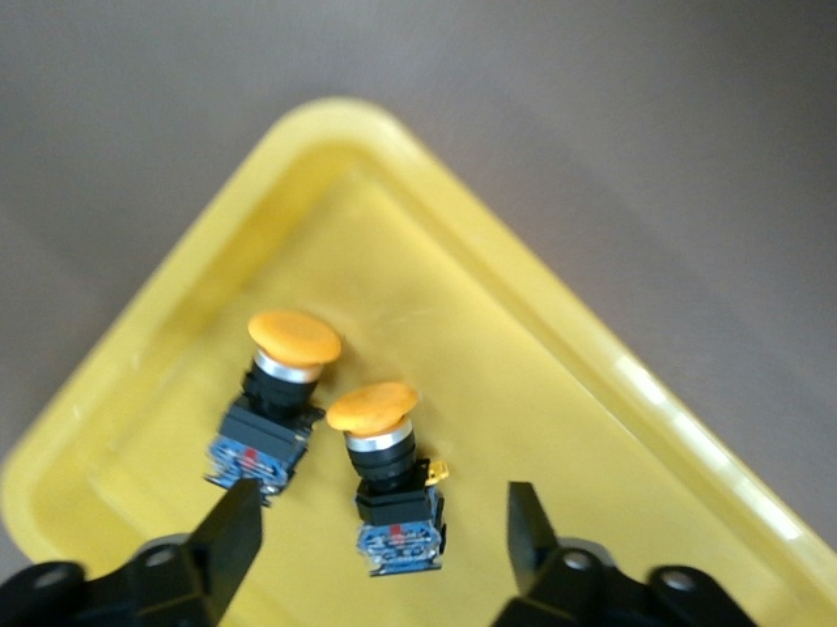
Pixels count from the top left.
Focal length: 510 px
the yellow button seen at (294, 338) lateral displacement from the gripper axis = 4 cm to the left.
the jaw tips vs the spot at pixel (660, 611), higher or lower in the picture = Higher.
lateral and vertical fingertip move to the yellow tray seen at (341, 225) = 2 cm to the left, 9 cm up.
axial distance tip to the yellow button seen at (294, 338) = 5 cm.
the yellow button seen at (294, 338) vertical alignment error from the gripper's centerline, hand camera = 4 cm up.
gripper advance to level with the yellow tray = 7 cm.
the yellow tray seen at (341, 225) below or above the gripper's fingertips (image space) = Above.
